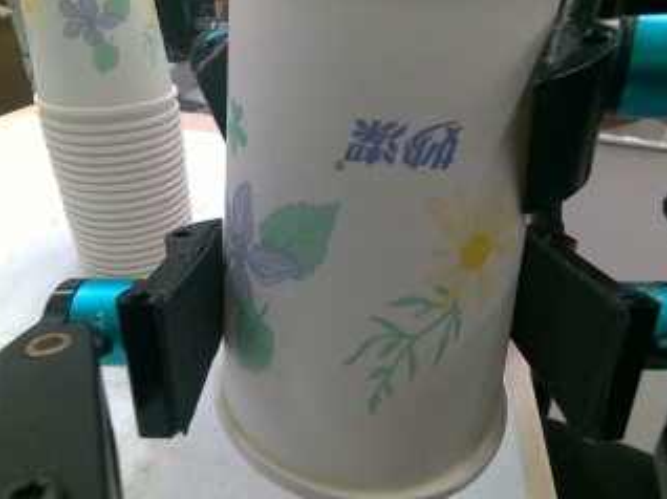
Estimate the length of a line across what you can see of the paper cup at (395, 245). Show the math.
Physical span: about 5.2 cm
Opposite edges: (225, 240), (521, 249)
Span in the image = sqrt((521 - 225)^2 + (249 - 240)^2) = 296 px
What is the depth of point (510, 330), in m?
0.091
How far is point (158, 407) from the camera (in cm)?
7.6
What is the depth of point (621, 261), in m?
1.488
